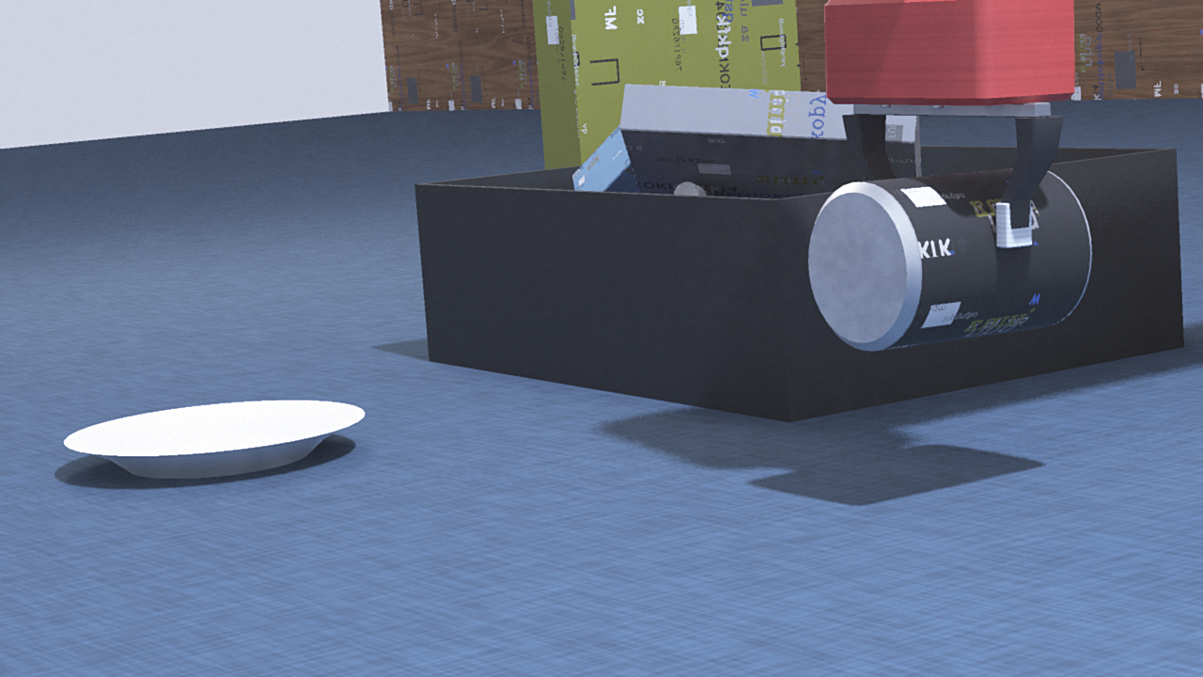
- Please report the distance between the lens and the box at (750, 141). [m] Just the number.
= 1.47
- Please report the distance between the lens and the can at (944, 259). [m] Just the number.
= 1.03
- Please report the distance between the lens and the plate at (215, 435). [m] Just the number.
= 1.36
- Please report the distance between the lens and the surface at (36, 543). [m] Just the number.
= 1.13
- Please report the distance between the lens and the surface at (1156, 401). [m] Just the number.
= 1.28
- Please report the distance between the lens and the surface at (854, 189). [m] Just the number.
= 1.05
